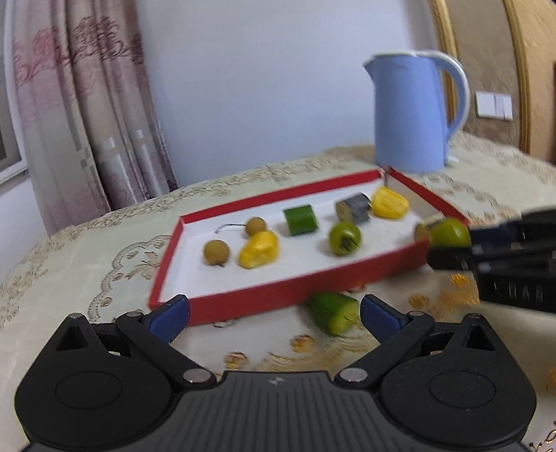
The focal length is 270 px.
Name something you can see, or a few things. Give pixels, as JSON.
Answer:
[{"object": "wall switch", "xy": [490, 105]}]

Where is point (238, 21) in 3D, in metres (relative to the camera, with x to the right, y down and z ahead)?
(-0.168, -0.893, 0.902)

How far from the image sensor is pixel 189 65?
3.375ft

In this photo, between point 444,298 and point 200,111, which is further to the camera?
point 200,111

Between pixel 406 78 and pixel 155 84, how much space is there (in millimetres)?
1174

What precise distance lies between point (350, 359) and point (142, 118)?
3.830ft

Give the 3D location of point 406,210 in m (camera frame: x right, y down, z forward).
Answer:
(0.161, -0.020, 0.306)

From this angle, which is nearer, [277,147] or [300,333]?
[300,333]

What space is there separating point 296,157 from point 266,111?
0.820ft

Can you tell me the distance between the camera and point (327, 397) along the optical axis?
5.1cm

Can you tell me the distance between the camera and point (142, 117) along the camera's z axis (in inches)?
38.50

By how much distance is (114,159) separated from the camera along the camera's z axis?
78.7 centimetres

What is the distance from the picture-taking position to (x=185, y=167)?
128.3 cm

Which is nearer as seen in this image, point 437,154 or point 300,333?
point 300,333

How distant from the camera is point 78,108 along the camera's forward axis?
0.648 m

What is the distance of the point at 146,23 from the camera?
0.918 meters

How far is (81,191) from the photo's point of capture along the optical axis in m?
0.699

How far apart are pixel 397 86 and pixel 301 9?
0.792m
